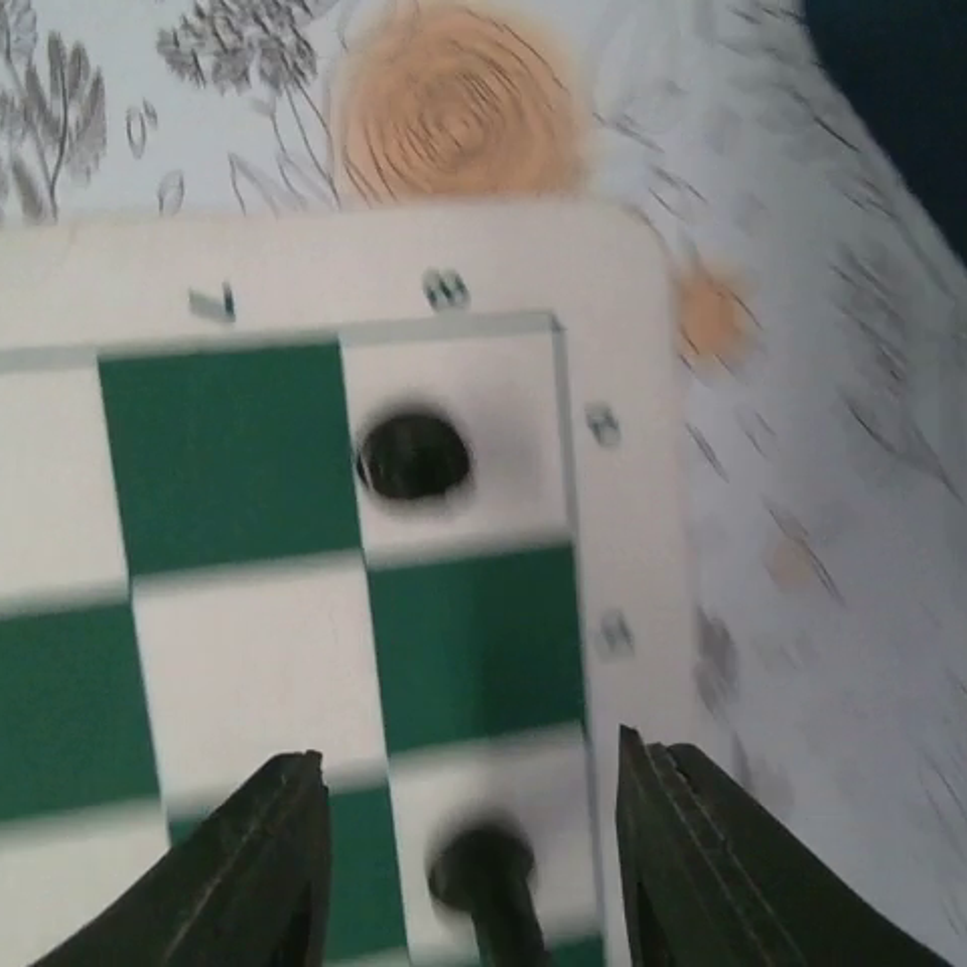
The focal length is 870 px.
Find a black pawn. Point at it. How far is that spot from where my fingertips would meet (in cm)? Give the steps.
Where the fingertips would meet: at (492, 798), depth ≈ 9.5 cm
Black pawn: at (416, 458), depth ≈ 13.4 cm
Forward = object depth - fingertip depth = 13.4 - 9.5 = 3.9 cm
Right of the fingertips ≈ -1.1 cm
Down from the fingertips ≈ -3.9 cm
Straight-line distance = sqrt(forward^2 + right^2 + down^2) = sqrt(3.9^2 + (-1.1)^2 + (-3.9)^2) = 5.6 cm
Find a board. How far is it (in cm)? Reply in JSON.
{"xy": [23, 579], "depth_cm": 13.2}
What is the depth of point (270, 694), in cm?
14.3
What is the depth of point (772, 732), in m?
0.168
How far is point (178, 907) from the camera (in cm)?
6.1
